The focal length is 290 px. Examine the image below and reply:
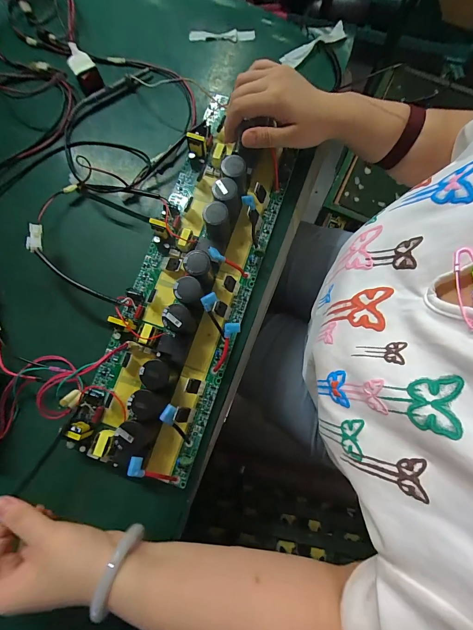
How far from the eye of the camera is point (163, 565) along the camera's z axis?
0.245 metres

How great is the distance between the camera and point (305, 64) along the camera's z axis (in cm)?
41.2

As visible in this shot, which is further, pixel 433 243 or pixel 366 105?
pixel 366 105

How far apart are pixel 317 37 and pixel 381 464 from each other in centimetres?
54.0

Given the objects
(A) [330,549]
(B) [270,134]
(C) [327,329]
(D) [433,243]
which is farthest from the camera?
(A) [330,549]

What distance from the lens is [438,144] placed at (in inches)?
13.64

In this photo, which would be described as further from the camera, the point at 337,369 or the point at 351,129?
the point at 351,129

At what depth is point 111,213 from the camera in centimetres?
37.2

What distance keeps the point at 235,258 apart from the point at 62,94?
1.102ft

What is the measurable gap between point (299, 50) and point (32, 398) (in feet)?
1.875

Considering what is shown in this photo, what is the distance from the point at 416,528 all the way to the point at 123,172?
1.497 feet

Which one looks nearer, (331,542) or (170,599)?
(170,599)

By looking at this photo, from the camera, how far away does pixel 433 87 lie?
817 mm

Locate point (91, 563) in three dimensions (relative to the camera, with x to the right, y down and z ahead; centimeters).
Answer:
(-11.8, 20.2, 23.7)

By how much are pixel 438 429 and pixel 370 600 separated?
0.154 metres

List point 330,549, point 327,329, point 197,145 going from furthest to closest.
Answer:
point 330,549 → point 197,145 → point 327,329

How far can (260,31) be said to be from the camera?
41.3 centimetres

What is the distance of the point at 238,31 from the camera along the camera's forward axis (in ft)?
1.326

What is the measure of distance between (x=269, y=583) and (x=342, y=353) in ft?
0.687

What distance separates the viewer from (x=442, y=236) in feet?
0.714

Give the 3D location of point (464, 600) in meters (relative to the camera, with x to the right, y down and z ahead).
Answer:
(0.120, 0.150, 0.153)

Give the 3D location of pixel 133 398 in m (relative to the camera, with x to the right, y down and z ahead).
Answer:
(-0.100, 0.081, 0.283)

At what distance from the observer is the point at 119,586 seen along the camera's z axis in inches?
8.89
